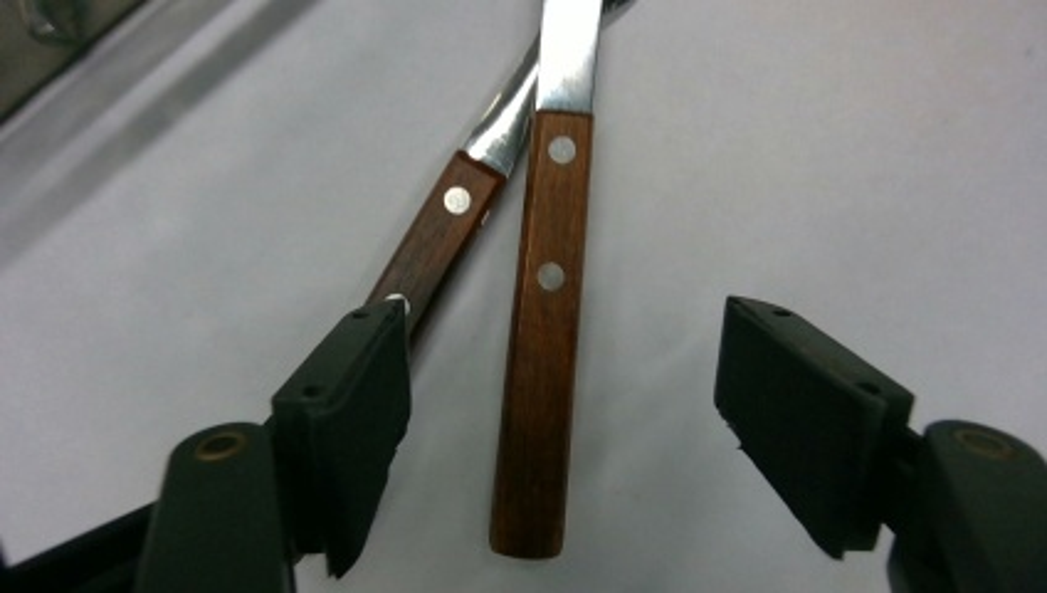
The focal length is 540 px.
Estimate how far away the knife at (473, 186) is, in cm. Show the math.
Actual size: about 1.2 cm
Endpoints: (445, 170), (494, 199)
Apparent size = sqrt((494 - 445)^2 + (199 - 170)^2) = 57 px
Depth = focal length * actual size / apparent size = 540 * 1.2 / 57 = 11.4 cm
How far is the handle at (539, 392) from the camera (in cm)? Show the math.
Actual size: about 9.6 cm
Endpoints: (524, 557), (567, 114)
Apparent size = sqrt((567 - 524)^2 + (557 - 114)^2) = 445 px
Depth = focal length * actual size / apparent size = 540 * 9.6 / 445 = 11.6 cm
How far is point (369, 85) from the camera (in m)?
0.127
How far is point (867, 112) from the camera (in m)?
0.128
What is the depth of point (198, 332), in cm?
12.4
